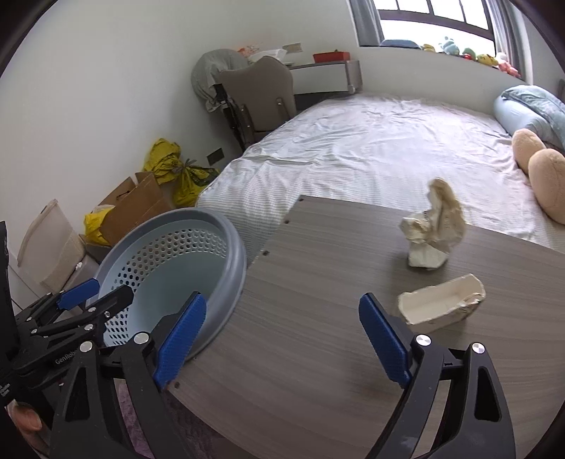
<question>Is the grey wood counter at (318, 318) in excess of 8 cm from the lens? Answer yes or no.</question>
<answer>Yes.</answer>
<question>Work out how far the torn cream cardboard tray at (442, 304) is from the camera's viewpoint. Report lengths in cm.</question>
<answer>13.1</answer>
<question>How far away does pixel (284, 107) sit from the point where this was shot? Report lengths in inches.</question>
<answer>43.8</answer>
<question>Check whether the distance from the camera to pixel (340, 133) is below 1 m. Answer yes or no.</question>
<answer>Yes.</answer>
